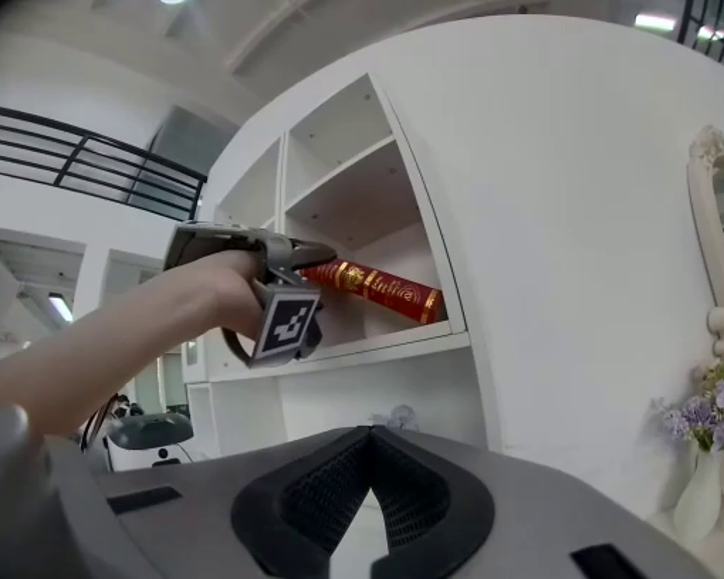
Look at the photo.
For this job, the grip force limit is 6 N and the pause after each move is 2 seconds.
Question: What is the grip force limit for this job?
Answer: The grip force limit is 6 N.

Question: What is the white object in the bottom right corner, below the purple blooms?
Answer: A vase

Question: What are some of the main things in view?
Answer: Red and gold tube, white shelves, arm, grippers

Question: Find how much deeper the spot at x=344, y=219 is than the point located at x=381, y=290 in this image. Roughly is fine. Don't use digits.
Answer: Nineteen centimetres

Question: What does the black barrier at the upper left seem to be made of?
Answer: Metal

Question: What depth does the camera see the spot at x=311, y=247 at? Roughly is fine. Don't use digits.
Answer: Twenty-five centimetres

